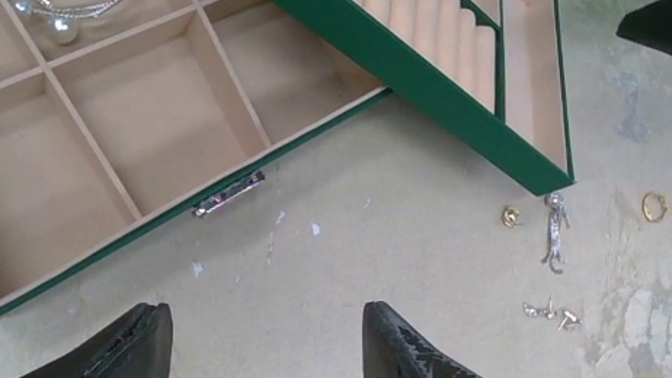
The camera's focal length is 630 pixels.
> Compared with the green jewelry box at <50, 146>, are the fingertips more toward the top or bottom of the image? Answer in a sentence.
The fingertips are closer to the bottom edge than the green jewelry box at <50, 146>.
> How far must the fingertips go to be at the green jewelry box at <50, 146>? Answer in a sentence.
Distance from the claw tips to the green jewelry box at <50, 146> is estimated at 20.1 centimeters.
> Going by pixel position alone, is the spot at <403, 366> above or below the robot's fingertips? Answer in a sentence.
The spot at <403, 366> appears below the robot's fingertips in the image.
